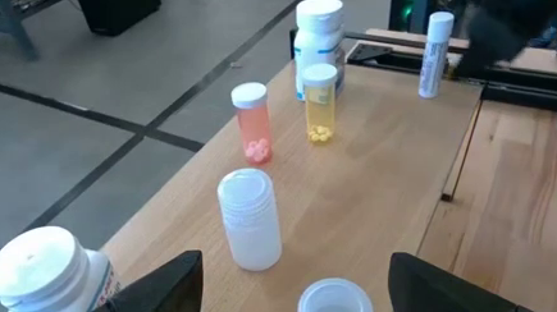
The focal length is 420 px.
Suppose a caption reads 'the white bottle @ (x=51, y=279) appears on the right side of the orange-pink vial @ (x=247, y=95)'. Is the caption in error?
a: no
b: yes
b: yes
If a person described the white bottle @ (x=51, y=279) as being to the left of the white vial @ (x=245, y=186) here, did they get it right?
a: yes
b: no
a: yes
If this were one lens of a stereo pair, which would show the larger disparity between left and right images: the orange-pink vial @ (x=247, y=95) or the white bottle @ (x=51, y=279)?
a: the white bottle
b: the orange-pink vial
a: the white bottle
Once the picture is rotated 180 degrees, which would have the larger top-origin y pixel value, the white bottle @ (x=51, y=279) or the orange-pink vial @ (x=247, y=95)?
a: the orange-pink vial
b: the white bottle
a: the orange-pink vial
